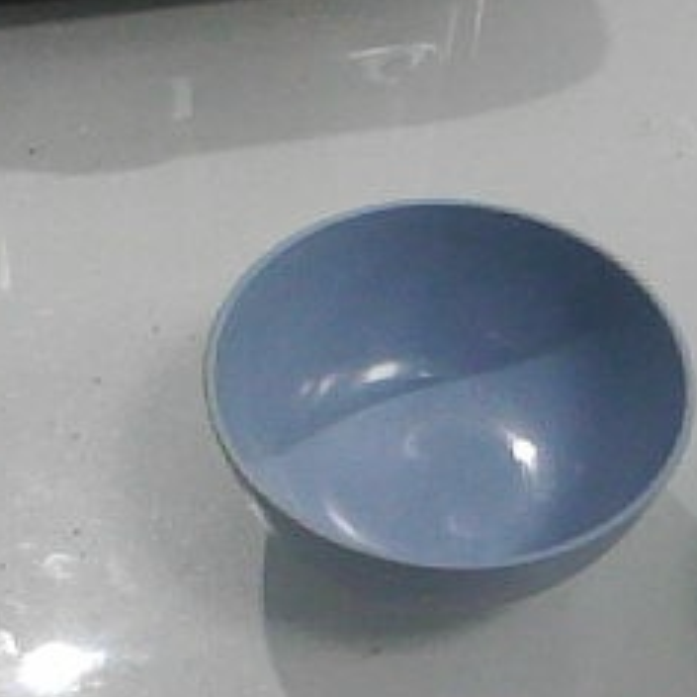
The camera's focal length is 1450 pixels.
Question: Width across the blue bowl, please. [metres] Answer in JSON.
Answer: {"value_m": 0.131}

